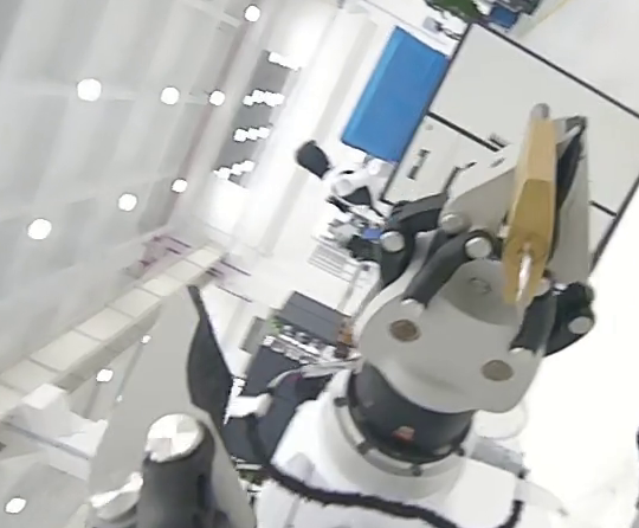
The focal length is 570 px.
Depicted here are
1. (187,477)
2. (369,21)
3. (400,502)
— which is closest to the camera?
(187,477)

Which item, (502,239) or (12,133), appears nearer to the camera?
(502,239)

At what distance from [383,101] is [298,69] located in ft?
14.801

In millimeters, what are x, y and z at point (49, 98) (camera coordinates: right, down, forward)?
(-2008, -1244, 4509)

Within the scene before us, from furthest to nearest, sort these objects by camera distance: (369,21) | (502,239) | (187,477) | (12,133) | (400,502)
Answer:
(369,21) > (12,133) > (400,502) > (502,239) > (187,477)

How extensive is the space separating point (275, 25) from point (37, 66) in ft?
9.038

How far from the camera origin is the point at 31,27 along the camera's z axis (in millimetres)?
4084

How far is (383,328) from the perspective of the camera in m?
0.227

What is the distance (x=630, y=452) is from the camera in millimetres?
368

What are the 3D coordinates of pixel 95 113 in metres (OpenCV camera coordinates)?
(-1.868, -1.279, 5.042)

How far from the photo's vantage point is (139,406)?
0.321 feet

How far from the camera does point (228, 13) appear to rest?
616.7 cm

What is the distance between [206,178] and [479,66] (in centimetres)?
490.6

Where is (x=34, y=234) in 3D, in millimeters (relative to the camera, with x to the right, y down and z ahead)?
(-2334, -250, 5007)

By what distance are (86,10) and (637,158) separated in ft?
13.636

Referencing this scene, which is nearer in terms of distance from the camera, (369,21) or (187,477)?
(187,477)

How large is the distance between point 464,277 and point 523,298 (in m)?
0.042

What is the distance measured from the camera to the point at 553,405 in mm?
518

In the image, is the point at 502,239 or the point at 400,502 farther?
the point at 400,502

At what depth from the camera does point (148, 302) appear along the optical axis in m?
6.254

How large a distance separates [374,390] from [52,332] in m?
5.945

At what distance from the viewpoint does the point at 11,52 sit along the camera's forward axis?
403.9cm

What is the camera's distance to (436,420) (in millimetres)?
250
